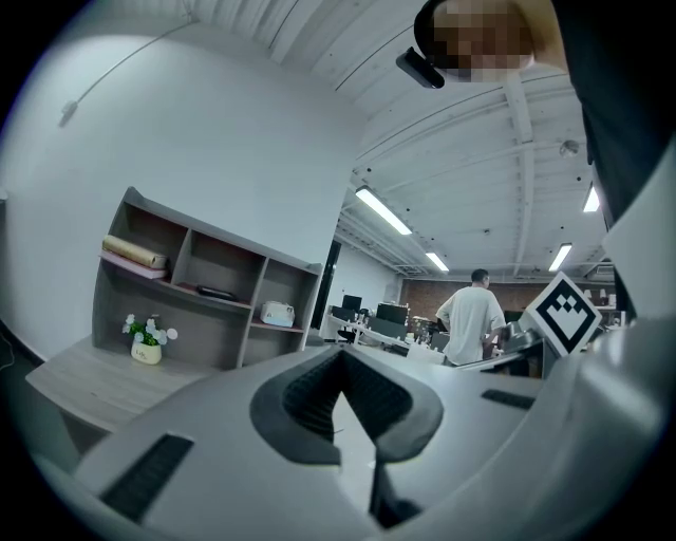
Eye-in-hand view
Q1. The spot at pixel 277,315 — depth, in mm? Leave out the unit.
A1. 648

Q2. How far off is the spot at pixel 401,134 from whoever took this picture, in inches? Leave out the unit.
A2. 50.1

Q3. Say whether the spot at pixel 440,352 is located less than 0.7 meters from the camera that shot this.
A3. no

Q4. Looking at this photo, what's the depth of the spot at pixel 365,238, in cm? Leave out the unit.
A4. 412.4

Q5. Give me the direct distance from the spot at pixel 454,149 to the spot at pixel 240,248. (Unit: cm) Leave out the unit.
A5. 211.6

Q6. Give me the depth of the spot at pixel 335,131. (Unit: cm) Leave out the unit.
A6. 94.6

